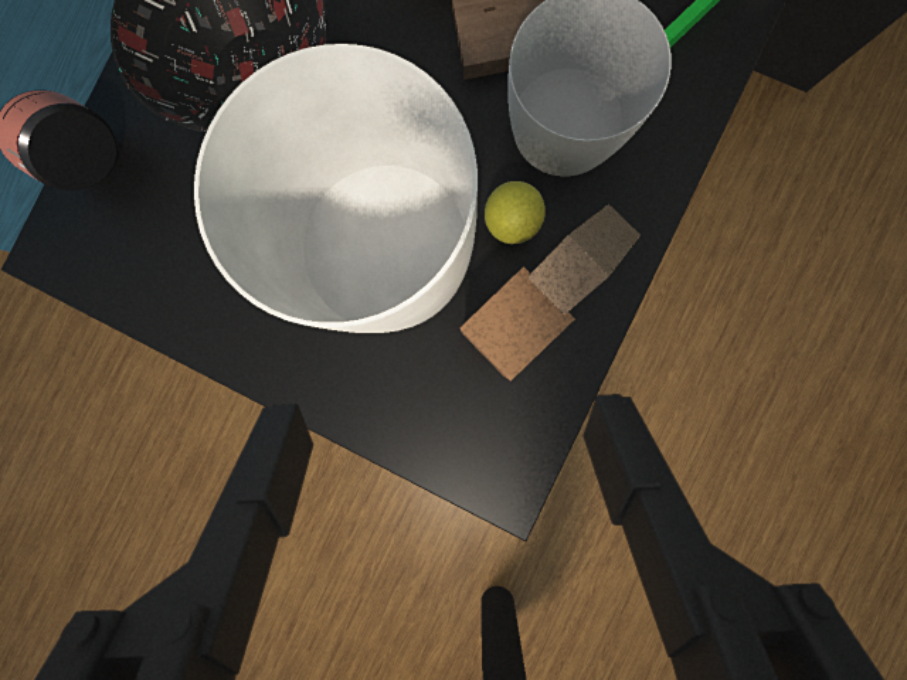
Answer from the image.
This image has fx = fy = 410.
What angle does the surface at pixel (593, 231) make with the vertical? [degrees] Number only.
43
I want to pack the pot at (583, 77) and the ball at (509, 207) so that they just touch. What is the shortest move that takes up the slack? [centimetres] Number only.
2.6
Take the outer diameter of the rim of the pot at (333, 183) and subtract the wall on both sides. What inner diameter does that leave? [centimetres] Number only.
18.3
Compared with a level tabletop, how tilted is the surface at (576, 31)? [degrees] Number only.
83
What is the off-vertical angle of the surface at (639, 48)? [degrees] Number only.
5
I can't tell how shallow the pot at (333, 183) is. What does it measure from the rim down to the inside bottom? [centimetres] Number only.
15.1
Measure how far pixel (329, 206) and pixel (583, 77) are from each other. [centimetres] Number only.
28.7
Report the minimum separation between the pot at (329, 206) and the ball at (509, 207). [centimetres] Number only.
1.3
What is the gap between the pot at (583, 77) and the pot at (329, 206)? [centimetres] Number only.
6.4
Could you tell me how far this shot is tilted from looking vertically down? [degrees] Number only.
4
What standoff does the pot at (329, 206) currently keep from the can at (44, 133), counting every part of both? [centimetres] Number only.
21.0
